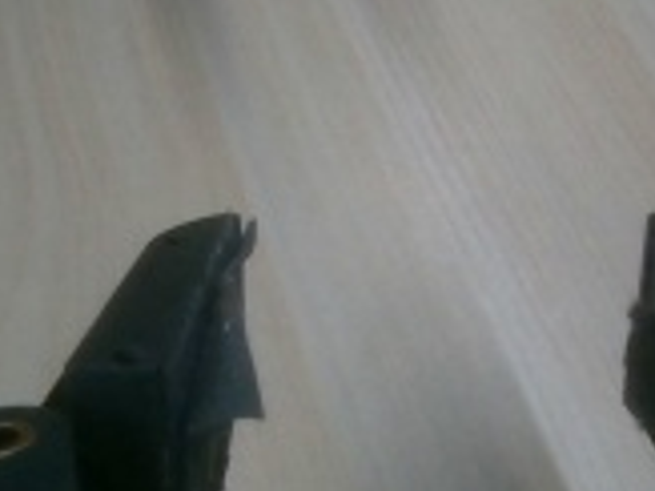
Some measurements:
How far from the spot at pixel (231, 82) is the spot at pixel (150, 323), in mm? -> 96 mm
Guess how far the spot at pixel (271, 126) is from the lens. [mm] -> 160 mm
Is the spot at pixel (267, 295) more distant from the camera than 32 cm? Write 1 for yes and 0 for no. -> 0
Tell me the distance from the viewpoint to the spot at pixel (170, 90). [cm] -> 16.5 cm
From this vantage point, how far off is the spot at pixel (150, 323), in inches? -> 3.0 in
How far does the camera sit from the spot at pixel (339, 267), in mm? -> 147 mm
